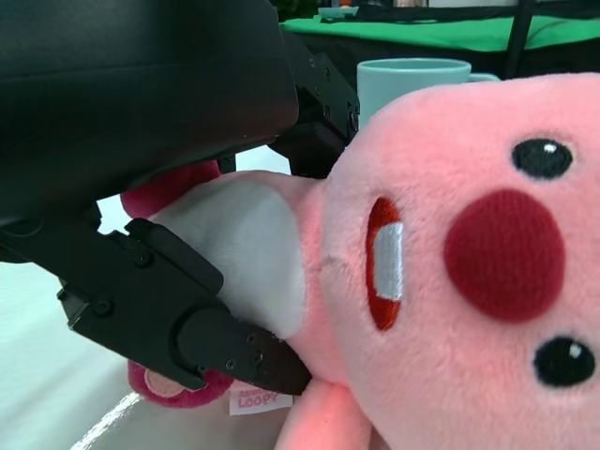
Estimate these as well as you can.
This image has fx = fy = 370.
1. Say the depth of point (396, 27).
roughly 767 mm
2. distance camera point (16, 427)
roughly 141 mm
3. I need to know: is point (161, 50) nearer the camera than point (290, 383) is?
yes
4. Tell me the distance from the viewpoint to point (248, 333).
roughly 91 mm
